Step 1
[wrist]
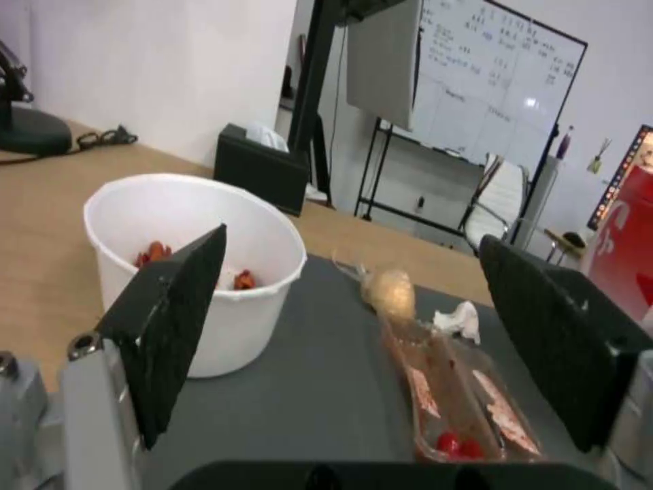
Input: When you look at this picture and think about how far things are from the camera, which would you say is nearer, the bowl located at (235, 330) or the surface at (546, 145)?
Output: the bowl located at (235, 330)
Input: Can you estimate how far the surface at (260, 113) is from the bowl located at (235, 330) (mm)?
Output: 575 mm
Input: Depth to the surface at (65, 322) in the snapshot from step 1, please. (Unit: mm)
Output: 338 mm
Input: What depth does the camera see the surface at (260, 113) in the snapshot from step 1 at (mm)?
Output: 802 mm
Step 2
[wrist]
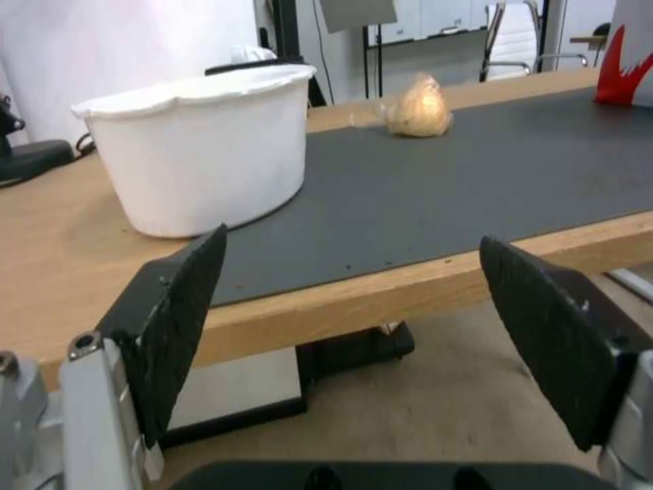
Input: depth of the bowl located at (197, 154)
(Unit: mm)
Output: 265 mm
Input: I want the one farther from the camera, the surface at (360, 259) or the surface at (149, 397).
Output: the surface at (360, 259)
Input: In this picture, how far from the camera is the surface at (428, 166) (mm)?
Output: 384 mm
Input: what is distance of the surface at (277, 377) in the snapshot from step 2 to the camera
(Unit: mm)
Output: 1128 mm
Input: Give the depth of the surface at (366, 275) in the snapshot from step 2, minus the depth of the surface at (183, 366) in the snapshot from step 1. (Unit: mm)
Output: 140 mm
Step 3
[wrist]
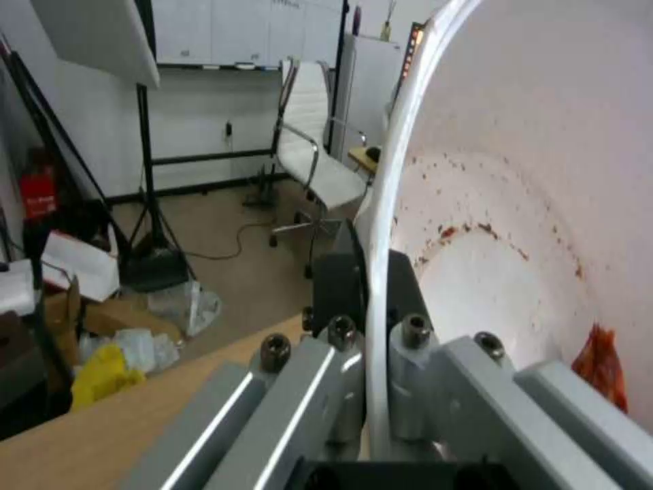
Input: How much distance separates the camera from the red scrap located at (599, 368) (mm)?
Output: 190 mm
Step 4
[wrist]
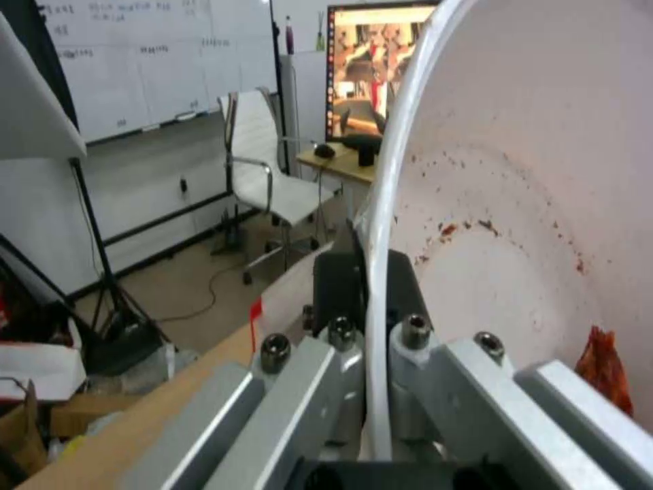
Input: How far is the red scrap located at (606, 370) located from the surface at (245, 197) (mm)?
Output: 2051 mm
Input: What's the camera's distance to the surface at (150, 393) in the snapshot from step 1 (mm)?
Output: 80 mm
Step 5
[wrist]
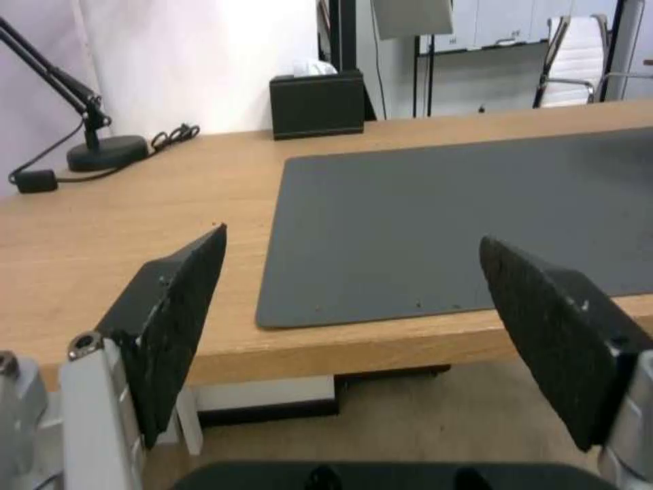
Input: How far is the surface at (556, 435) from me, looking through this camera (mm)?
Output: 1067 mm
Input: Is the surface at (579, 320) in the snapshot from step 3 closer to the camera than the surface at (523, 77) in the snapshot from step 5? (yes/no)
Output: yes
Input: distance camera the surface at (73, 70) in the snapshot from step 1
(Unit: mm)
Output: 735 mm
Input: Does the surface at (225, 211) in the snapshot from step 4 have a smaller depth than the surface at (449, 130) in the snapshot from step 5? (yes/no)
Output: no
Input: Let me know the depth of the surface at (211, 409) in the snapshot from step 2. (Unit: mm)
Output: 1134 mm
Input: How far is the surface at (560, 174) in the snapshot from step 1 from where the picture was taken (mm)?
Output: 3101 mm
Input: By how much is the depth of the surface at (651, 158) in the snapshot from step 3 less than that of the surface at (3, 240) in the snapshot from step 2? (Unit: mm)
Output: 176 mm
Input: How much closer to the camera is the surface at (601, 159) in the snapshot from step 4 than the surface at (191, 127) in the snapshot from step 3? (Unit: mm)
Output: 2420 mm
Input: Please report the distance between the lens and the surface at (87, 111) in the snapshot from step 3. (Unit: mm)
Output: 2161 mm
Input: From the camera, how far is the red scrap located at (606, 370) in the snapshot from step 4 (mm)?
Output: 181 mm
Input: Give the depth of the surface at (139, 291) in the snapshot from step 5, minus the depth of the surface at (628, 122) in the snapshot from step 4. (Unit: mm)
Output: -89 mm
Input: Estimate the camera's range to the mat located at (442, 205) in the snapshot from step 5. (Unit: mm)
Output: 399 mm
